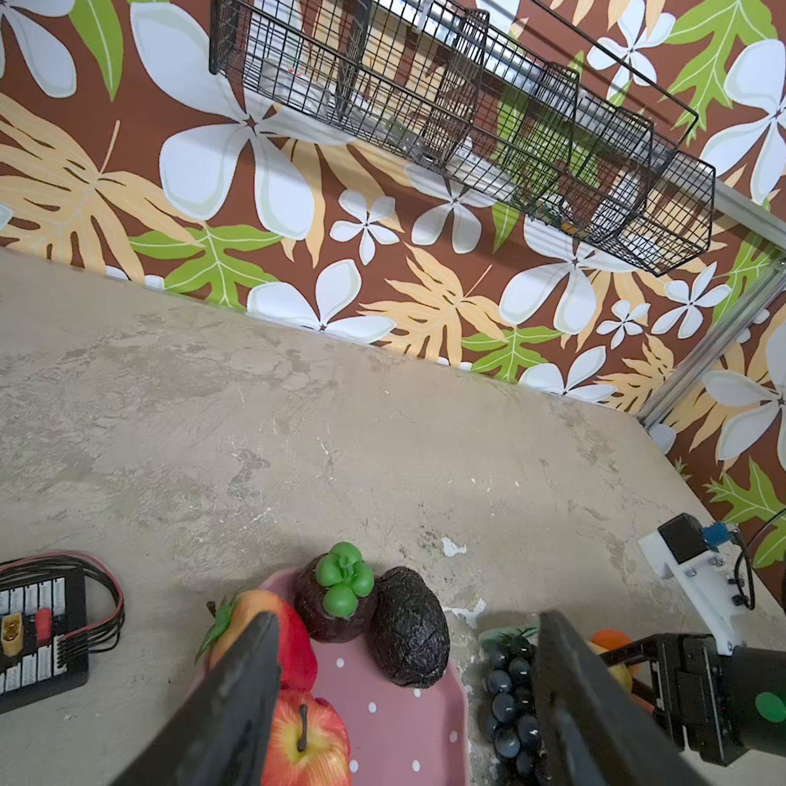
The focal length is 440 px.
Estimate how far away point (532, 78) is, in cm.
51.0
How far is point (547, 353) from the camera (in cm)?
82.0
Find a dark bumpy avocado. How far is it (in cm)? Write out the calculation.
Position in the image: (409, 640)
Edges: (371, 621), (447, 633)
Apparent size = √((447 − 371)² + (633 − 621)²) = 77 px
True size ≈ 5.7 cm
Distance = focal length × true size ÷ apparent size = 440 × 5.7 ÷ 77 = 32.6 cm
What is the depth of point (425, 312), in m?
0.72
